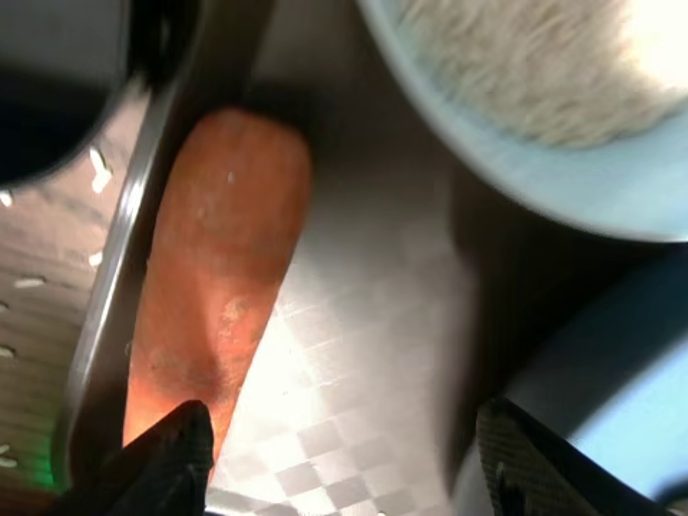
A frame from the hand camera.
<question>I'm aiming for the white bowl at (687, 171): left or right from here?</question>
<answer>right</answer>
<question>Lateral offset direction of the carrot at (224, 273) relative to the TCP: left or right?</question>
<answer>left</answer>
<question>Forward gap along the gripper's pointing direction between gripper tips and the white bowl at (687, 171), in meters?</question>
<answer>0.018</answer>
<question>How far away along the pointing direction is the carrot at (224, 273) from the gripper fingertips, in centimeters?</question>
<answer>1.1</answer>
